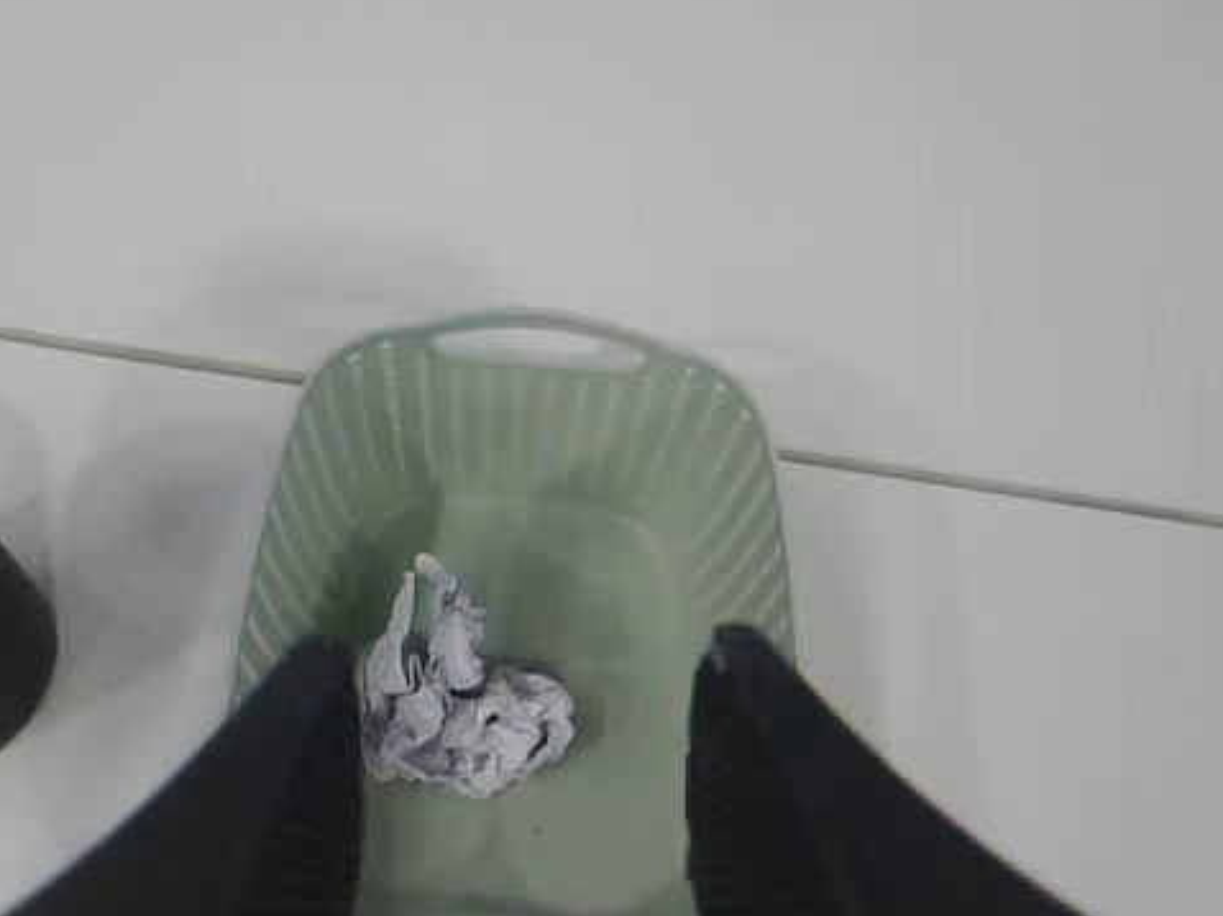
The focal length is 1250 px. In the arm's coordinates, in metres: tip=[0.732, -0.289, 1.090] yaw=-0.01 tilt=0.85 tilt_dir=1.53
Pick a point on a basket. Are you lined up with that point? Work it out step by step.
Basket: at (574, 464)
Where the gripper would land if lowered straight down: (464, 876)
Gap right in the picture ≈ 0.038 m
Gap up in the picture ≈ 0.137 m
Picture right, in the arm's axes = (cos(yaw), sin(yaw)) = (cos(-0.01), sin(-0.01)) = (1.000, -0.010)
Picture up, in the arm's axes = (-sin(yaw), cos(yaw)) = (0.010, 1.000)
Move = gap right × picture right + gap up × picture up = 0.038 × (1.000, -0.010) + 0.137 × (0.010, 1.000) = (0.039, 0.137) m
Target = tip + move = (0.732, -0.289) + (0.039, 0.137) = (0.771, -0.152) m
Distance to move = √(0.039² + 0.137²) = 0.142 m
Lined up (within 0.02 m)? 0.142 ≥ 0.02, so no
